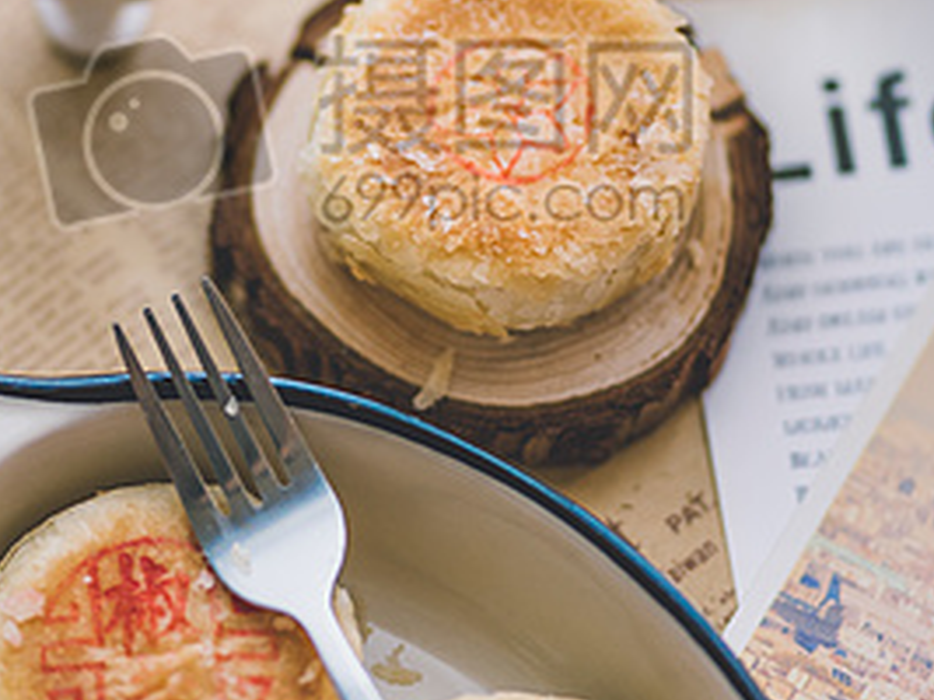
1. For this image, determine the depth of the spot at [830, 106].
0.543 metres
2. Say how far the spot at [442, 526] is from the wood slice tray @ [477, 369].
0.031 metres
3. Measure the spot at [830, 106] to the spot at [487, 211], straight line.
0.098 metres
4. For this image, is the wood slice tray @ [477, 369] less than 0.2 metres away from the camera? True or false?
false
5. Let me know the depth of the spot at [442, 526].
0.483 metres
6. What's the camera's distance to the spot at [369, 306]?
0.505 metres
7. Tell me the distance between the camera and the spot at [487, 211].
0.478 metres
